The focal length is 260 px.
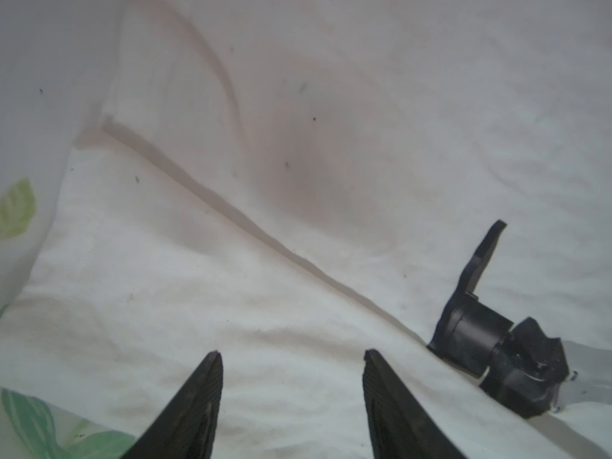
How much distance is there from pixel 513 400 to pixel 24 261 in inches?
11.35

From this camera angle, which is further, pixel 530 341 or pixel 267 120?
pixel 530 341

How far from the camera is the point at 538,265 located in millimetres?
152

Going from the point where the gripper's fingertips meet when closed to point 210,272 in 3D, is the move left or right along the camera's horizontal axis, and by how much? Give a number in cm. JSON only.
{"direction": "left", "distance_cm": 4.5}

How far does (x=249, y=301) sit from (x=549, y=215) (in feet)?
0.553

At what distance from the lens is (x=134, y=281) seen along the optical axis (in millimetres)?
131

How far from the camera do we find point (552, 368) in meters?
0.168

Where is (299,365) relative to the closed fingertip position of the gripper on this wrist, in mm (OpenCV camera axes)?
(1, 25, 55)

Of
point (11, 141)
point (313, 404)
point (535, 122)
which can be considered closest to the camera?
point (11, 141)

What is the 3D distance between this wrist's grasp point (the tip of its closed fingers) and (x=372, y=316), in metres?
0.068

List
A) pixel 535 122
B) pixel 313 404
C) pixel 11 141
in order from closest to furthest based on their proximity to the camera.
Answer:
1. pixel 11 141
2. pixel 535 122
3. pixel 313 404

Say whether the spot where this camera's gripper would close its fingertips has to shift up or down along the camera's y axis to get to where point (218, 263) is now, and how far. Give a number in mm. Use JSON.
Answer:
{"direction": "up", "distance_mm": 32}

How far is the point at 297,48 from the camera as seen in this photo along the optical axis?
4.56 inches

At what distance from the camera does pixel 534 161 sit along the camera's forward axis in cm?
13.9

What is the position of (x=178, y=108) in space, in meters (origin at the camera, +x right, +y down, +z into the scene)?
(-0.060, -0.053, 0.116)

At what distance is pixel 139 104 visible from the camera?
0.114 meters

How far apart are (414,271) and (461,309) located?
0.037m

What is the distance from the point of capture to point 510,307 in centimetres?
15.6

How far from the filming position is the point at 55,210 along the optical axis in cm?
12.0

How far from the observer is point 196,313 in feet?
0.453

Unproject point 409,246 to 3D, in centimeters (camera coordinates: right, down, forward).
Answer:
(5.5, 0.8, 14.2)

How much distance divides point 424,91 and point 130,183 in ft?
0.488

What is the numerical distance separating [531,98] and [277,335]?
174 mm

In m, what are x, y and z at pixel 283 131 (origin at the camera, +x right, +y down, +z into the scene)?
(-0.011, -0.044, 0.123)

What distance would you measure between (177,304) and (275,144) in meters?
0.094

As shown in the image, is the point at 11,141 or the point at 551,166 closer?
the point at 11,141
